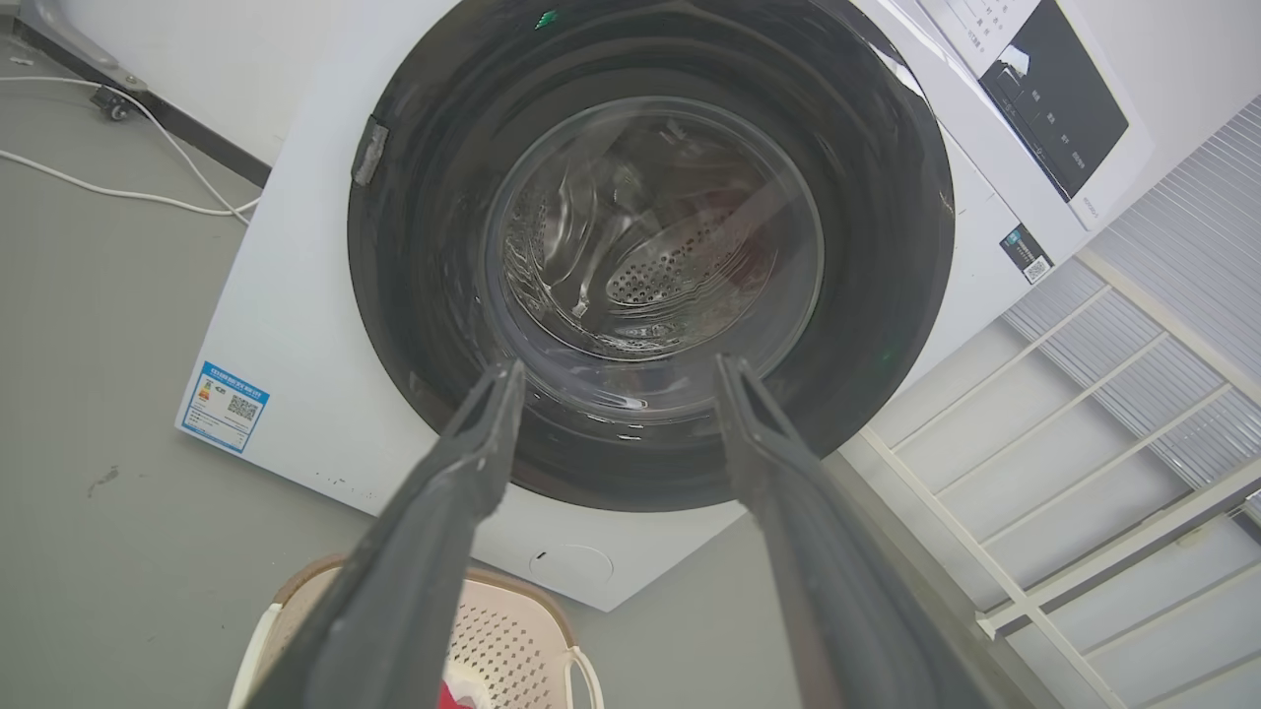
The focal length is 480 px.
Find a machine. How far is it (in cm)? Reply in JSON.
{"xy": [611, 190], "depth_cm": 45.0}
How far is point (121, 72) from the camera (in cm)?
81.9
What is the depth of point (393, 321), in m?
0.423
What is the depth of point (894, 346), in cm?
42.5
